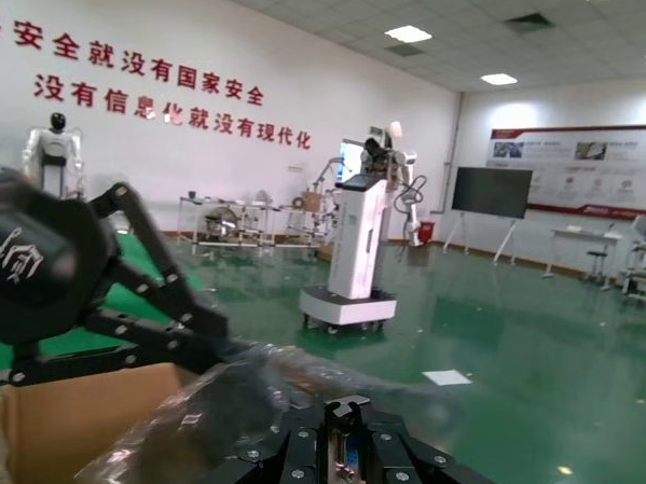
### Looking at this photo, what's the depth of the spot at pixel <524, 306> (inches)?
182.4 in

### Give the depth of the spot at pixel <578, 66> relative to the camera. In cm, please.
663.0 cm

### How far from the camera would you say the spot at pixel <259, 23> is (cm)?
620.5 cm

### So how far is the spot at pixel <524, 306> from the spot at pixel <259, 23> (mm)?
5269 mm

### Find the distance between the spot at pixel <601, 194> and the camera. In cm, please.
674.9 cm

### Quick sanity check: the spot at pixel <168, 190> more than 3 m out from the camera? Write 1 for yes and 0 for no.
1

